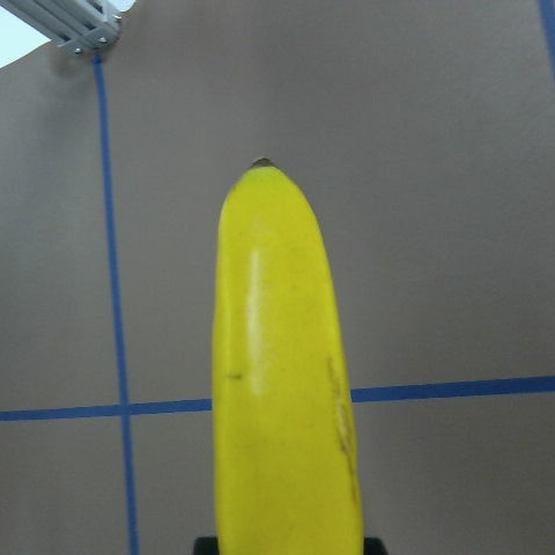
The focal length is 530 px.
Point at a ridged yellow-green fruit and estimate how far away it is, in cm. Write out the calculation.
Pixel: (283, 428)
Edge pixels: (214, 359), (344, 356)
Span in the image = √((344 − 214)² + (359 − 356)²) = 130 px
Real span ≈ 3.7 cm
Depth = focal length × real span ÷ span in the image = 530 × 3.7 ÷ 130 = 15.1 cm
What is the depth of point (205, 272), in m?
0.473
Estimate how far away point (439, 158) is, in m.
0.394
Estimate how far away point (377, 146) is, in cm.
41.6
